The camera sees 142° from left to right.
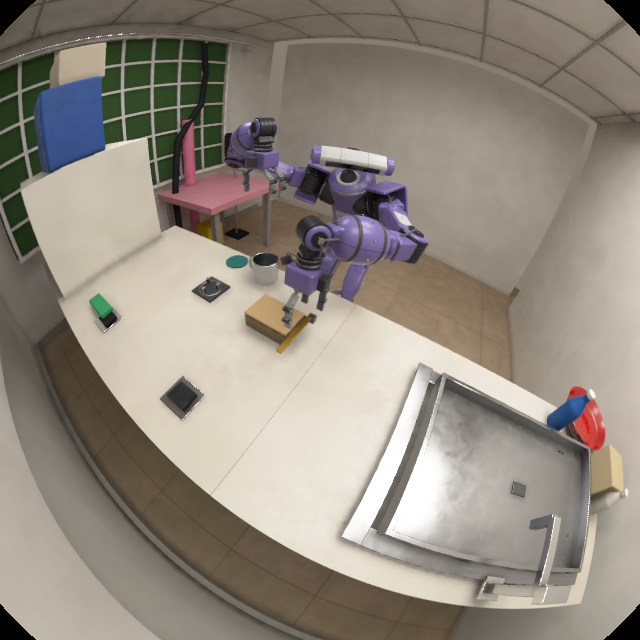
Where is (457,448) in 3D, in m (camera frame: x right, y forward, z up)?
(0.372, 0.569, -0.348)

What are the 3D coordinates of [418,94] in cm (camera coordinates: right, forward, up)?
(112.2, 198.7, 257.0)

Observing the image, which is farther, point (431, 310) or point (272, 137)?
point (431, 310)

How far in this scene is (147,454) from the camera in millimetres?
1147

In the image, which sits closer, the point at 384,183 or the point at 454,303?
the point at 384,183

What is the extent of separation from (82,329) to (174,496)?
1.00 meters

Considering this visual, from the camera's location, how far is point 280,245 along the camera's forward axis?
9.398 feet

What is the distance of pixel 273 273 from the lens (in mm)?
944

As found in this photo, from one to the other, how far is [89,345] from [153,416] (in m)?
0.42

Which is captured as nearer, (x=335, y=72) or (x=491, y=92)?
(x=491, y=92)

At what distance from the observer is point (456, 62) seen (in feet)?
4.92

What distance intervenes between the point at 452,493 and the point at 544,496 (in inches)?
14.86

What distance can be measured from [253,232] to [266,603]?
346.5cm

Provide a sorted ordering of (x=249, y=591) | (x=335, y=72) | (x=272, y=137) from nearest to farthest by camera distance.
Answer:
(x=272, y=137)
(x=249, y=591)
(x=335, y=72)

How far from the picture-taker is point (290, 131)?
301.8 cm

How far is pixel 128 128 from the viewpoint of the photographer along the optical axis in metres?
1.32

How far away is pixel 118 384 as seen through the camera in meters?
0.59

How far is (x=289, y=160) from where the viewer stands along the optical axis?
3338 mm

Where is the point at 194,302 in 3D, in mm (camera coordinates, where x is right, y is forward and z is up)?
(-458, 865, 64)

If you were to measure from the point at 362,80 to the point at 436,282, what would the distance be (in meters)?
2.69

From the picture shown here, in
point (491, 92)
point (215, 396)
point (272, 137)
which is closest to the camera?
point (215, 396)

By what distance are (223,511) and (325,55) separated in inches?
179.24

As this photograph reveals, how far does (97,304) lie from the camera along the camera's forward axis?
0.74 meters
